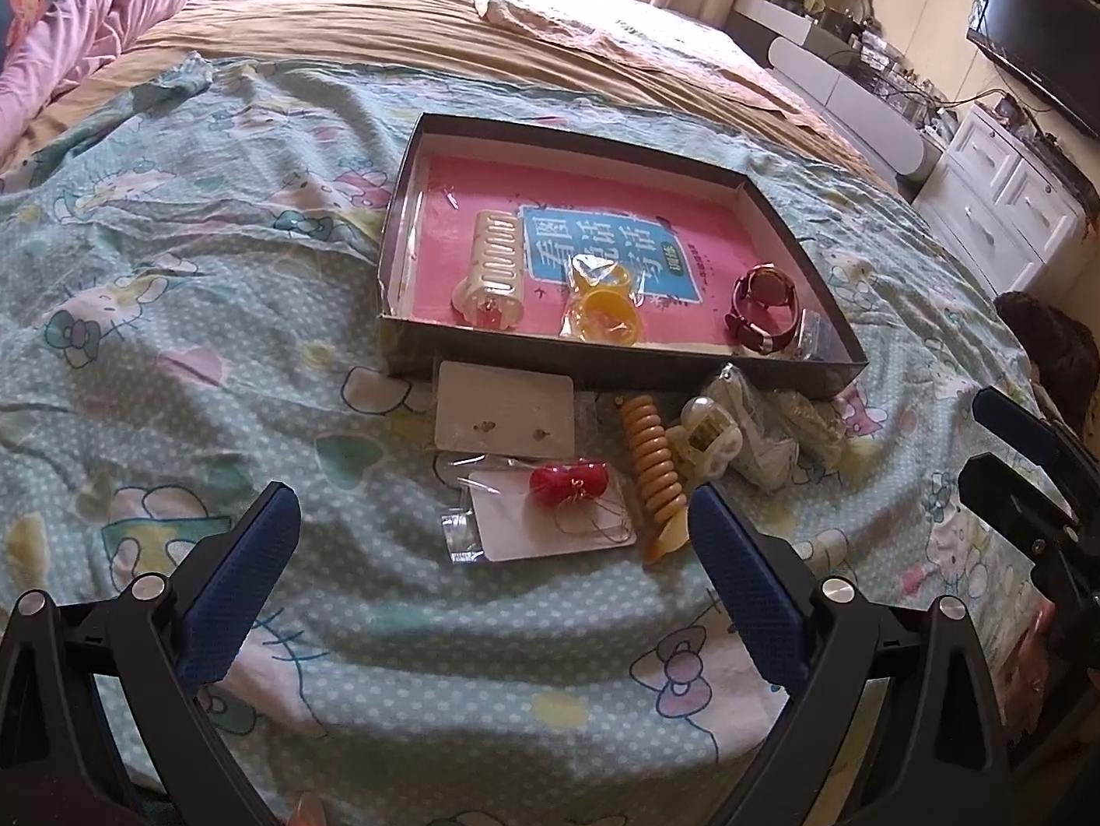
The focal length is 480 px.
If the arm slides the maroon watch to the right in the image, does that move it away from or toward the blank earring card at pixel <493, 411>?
away from

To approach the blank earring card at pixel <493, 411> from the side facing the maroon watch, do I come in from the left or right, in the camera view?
right

